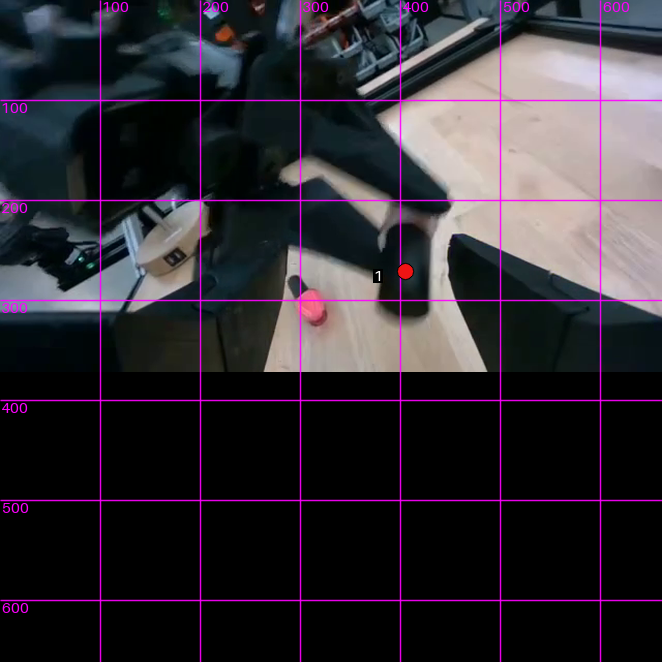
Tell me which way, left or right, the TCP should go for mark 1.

Mark 1? right.

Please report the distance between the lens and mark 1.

Approximately 9.8cm.

